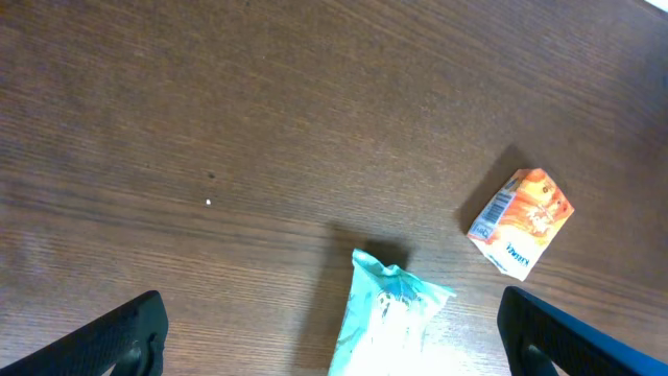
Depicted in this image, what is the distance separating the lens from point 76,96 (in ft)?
0.605

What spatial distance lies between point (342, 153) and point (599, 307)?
31.5 centimetres

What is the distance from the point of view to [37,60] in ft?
0.582

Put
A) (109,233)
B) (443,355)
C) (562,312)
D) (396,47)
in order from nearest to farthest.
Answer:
(562,312) → (109,233) → (396,47) → (443,355)

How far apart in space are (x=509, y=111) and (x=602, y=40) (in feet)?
0.373

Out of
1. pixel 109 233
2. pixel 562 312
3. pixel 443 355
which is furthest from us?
pixel 443 355

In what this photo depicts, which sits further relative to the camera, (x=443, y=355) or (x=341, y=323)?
(x=443, y=355)

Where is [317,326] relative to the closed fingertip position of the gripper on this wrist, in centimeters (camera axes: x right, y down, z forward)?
(-1.1, 6.7, 15.2)

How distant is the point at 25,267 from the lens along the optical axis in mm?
189

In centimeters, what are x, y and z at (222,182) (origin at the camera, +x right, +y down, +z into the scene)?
(-7.1, -0.4, 21.4)

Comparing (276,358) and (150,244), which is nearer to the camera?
(150,244)

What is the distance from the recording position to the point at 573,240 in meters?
0.313

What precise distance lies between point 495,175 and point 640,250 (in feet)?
0.678

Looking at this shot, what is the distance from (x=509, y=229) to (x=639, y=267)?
20.9 centimetres

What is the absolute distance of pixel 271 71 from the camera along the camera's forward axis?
0.698 ft

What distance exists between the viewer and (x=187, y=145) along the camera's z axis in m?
0.205

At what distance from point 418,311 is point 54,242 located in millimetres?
225

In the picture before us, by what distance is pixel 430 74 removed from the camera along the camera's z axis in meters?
0.246

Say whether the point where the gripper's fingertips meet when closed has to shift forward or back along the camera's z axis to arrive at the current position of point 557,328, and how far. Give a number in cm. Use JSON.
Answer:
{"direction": "back", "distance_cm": 2.2}

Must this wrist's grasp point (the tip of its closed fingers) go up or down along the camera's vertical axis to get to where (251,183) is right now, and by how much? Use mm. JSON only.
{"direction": "up", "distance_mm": 37}

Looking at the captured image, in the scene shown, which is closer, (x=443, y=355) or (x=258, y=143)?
(x=258, y=143)

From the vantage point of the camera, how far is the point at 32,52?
176 millimetres

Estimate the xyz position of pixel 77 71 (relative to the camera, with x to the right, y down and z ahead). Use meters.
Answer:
(-0.140, -0.064, 0.183)

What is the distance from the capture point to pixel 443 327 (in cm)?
28.2

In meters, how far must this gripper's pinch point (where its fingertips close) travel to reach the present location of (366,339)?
0.137

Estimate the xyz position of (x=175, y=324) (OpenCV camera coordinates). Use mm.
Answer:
(-103, 87, 217)

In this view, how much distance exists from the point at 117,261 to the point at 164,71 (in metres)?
0.116
